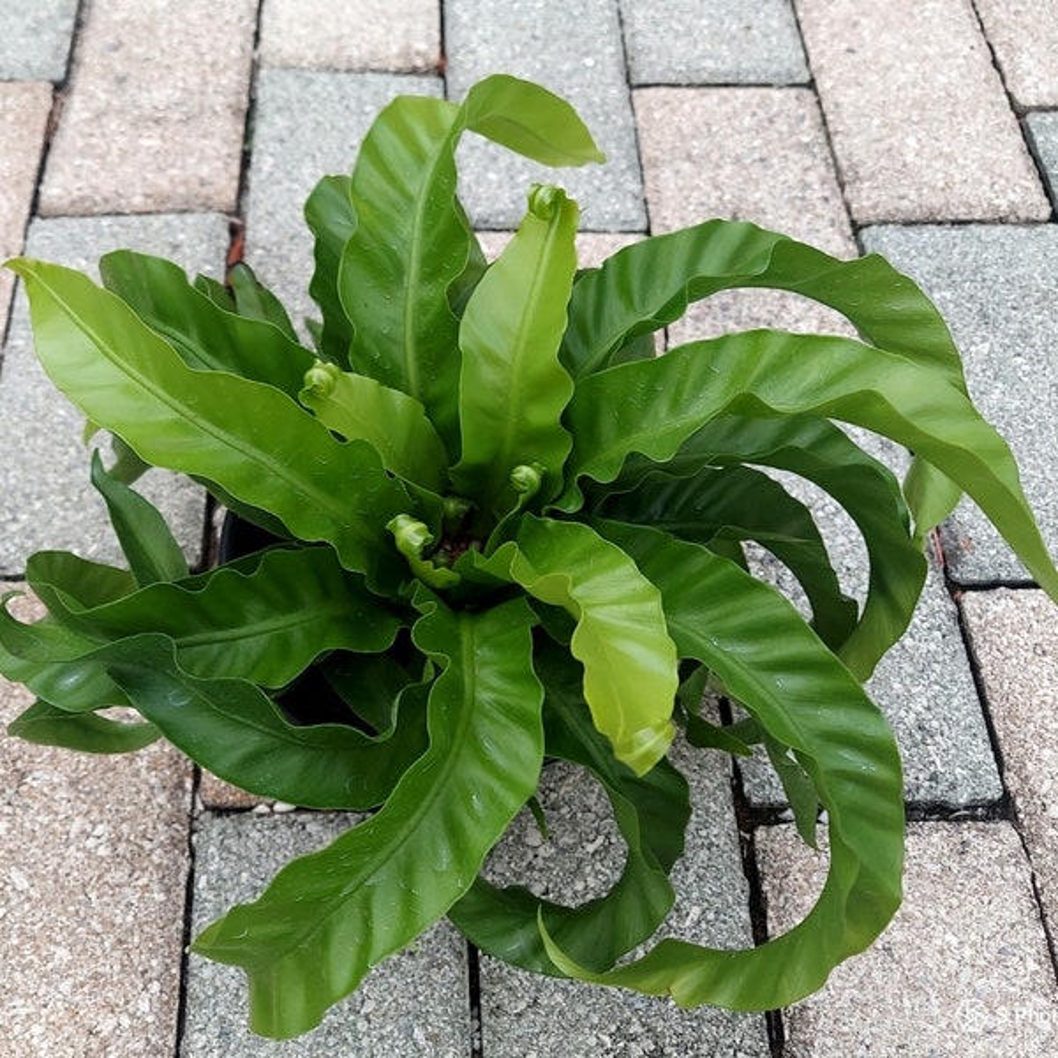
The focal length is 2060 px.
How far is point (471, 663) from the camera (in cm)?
66.7
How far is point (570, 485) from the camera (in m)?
0.689
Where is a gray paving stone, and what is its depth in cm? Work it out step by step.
Location: (353, 1025)
Edges: (194, 877), (466, 1053)
Span in pixels = sqrt((466 - 194)**2 + (1053 - 877)**2) = 324 px
True span ~ 12.1 cm
Distance = focal length * true span / span in pixels = 2060 * 12.1 / 324 = 76.9 cm
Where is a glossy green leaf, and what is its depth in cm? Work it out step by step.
Location: (817, 745)
Edges: (743, 572), (803, 995)
Span in pixels = sqrt((803 - 743)**2 + (995 - 572)**2) = 427 px
True span ~ 13.1 cm
Distance = focal length * true span / span in pixels = 2060 * 13.1 / 427 = 63.2 cm
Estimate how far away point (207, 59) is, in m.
1.046
